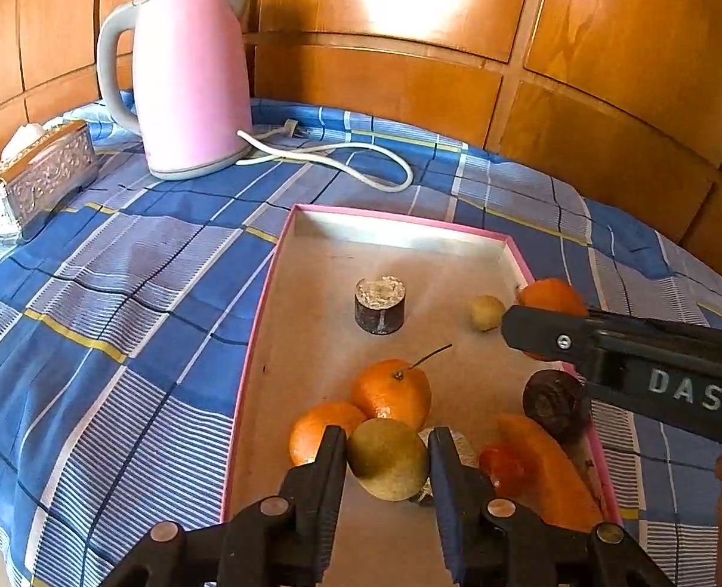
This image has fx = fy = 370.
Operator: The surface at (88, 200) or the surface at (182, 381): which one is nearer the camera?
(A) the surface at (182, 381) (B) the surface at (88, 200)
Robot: (A)
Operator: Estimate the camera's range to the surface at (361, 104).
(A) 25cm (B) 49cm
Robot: (B)
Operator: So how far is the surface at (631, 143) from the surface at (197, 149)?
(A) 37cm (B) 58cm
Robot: (B)
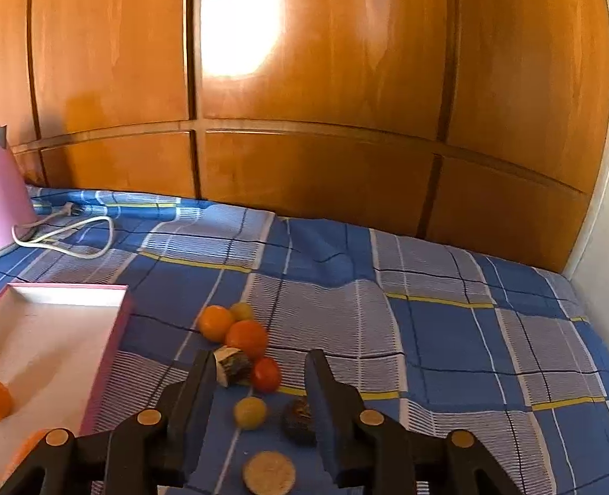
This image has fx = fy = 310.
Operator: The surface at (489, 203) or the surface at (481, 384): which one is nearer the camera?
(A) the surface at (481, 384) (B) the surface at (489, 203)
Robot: (A)
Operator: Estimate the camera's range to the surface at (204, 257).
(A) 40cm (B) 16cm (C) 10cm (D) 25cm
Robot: (A)
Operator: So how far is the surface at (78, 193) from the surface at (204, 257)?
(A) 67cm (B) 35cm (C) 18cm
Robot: (B)
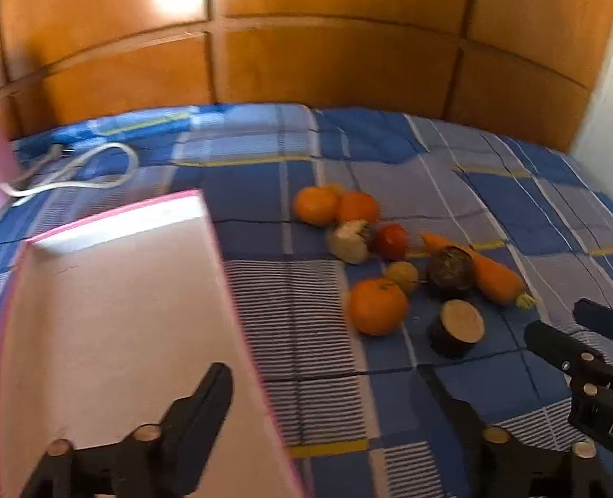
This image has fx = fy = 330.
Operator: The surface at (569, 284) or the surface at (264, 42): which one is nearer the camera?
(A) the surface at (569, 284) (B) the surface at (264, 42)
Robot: (A)
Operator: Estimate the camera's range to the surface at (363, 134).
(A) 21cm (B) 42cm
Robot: (B)
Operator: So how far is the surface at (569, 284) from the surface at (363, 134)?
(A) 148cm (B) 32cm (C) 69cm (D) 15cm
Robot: (B)
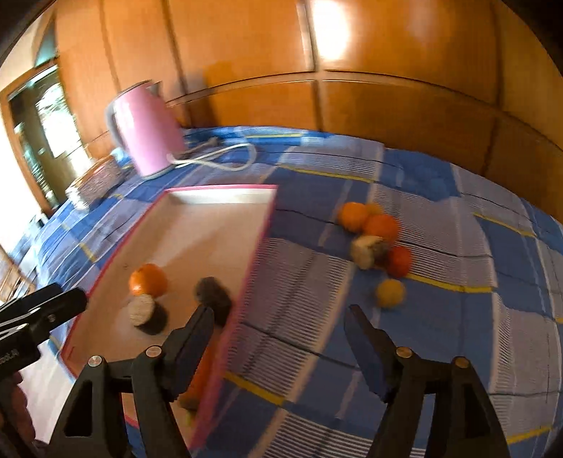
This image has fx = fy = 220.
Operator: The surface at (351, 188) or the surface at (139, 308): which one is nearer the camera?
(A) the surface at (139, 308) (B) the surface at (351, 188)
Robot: (A)
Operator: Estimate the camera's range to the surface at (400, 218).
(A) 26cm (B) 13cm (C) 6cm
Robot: (A)
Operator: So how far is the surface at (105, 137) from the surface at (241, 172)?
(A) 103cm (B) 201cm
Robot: (A)
